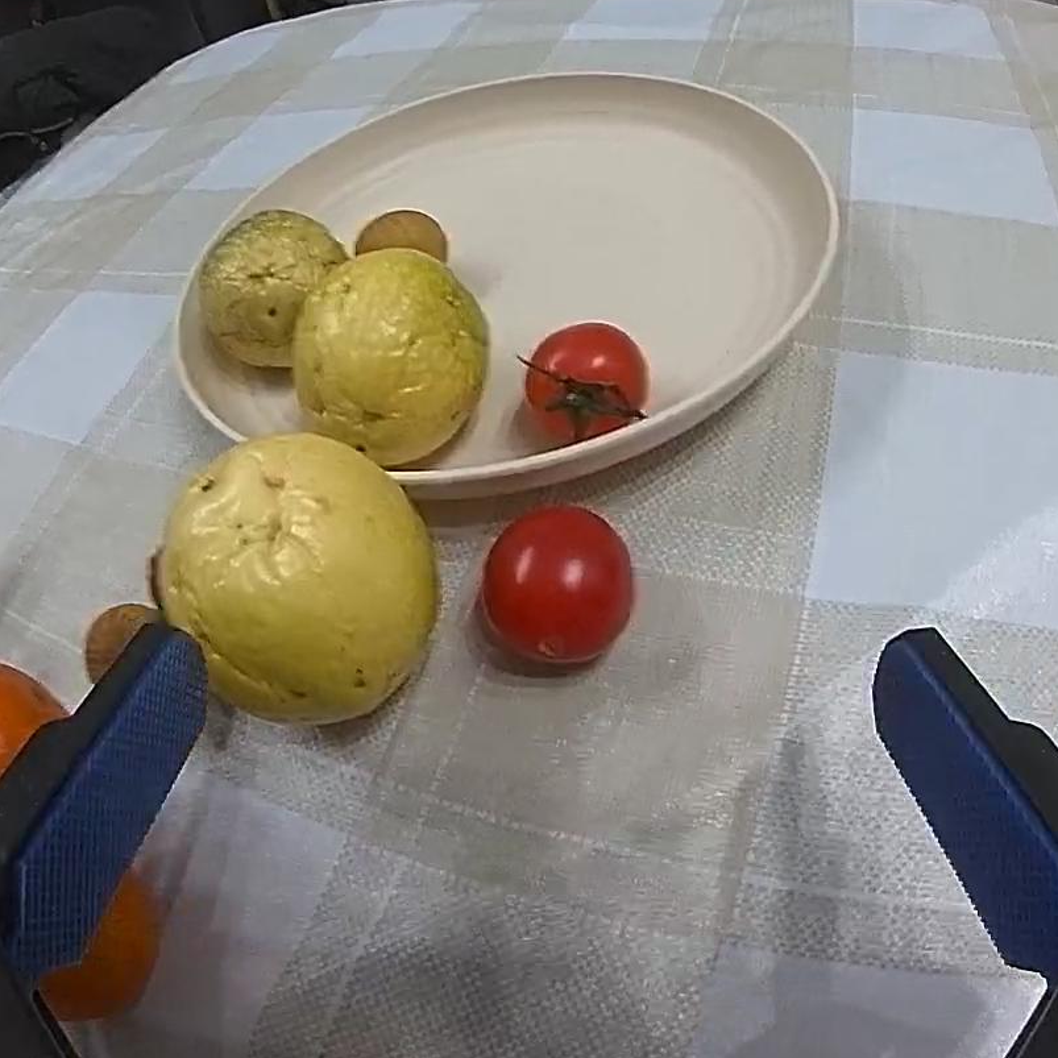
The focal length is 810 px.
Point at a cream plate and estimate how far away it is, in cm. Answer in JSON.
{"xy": [635, 162], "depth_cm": 27.4}
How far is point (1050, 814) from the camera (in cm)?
6.3
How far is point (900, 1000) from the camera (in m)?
0.101
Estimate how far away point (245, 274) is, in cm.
20.4
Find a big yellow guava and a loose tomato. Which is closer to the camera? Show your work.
Big yellow guava: pixel (298, 579), depth ≈ 12.3 cm
Loose tomato: pixel (557, 583), depth ≈ 14.5 cm
Comparison: 12.3 < 14.5
Answer: big yellow guava
